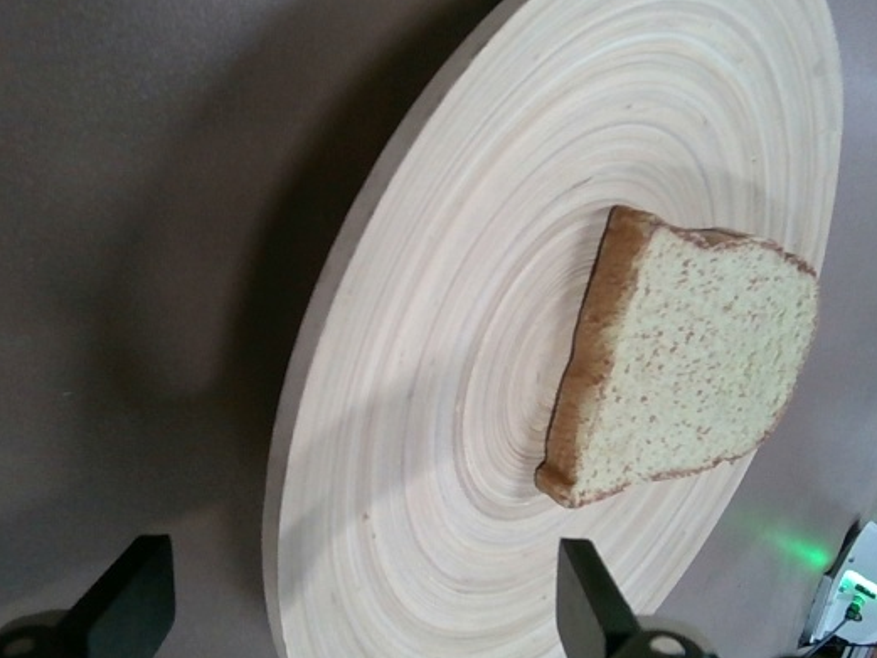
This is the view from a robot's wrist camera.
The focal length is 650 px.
> the move, not forward, that aims the claw at the bread at (696,367) in centimetres? Not visible? Then just say 'None'.
Right 13.4 centimetres; up 3.6 centimetres
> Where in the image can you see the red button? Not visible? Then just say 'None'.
None
> Locate a plate with one point. Not visible? Then just say 'None'.
(453,424)
